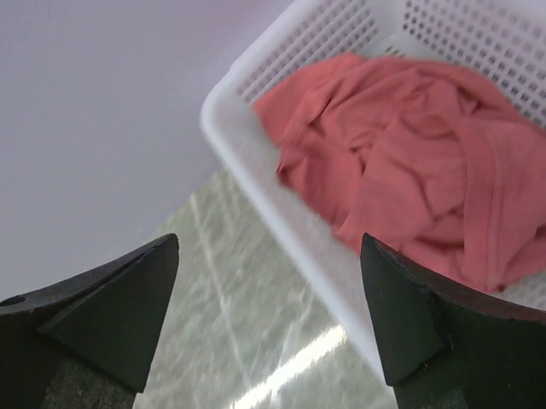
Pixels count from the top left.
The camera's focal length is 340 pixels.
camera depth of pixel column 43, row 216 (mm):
345
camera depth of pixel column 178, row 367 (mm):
416
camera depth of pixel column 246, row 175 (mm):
312
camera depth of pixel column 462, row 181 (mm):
277
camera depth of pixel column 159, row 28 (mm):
265
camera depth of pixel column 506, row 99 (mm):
290
